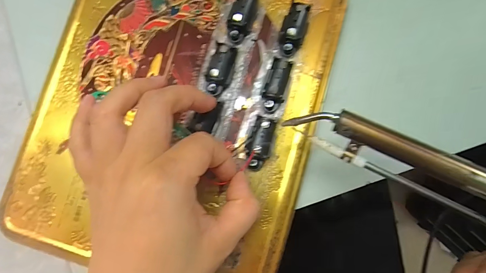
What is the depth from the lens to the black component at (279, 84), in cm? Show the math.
Opposite edges: (282, 58), (269, 112)
Real size across the view ≈ 3.6 cm
Size in pixels = sqrt((282 - 269)^2 + (112 - 58)^2) = 56 px
Focal length ≈ 300 px
Depth = focal length * real size / size in pixels = 300 * 3.6 / 56 = 19.3 cm
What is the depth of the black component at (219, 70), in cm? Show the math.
Opposite edges: (229, 47), (214, 96)
Real size across the view ≈ 3.5 cm
Size in pixels = sqrt((229 - 214)^2 + (96 - 47)^2) = 51 px
Depth = focal length * real size / size in pixels = 300 * 3.5 / 51 = 20.6 cm
